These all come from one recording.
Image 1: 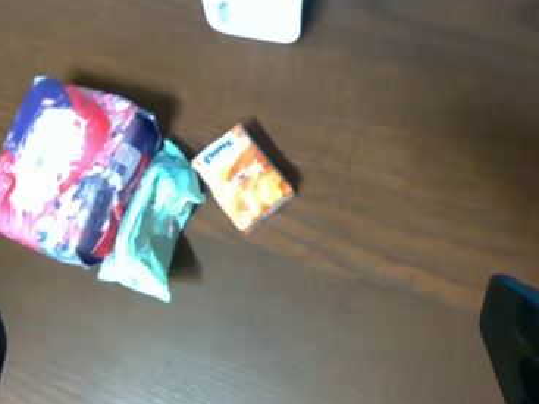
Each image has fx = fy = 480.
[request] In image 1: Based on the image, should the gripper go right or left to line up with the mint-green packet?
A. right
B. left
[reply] B
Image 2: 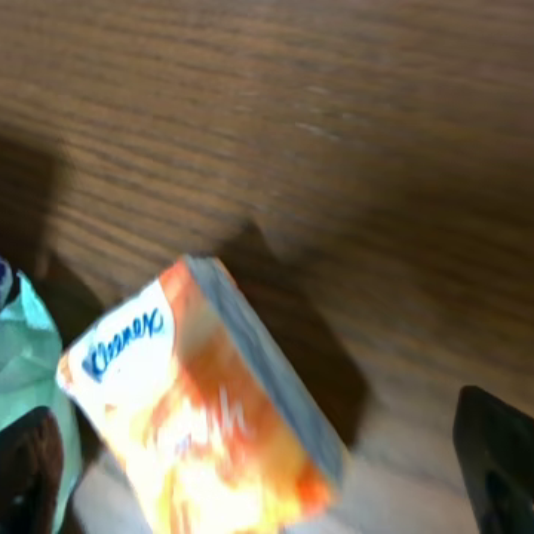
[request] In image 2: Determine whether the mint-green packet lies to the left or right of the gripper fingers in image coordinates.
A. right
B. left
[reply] B
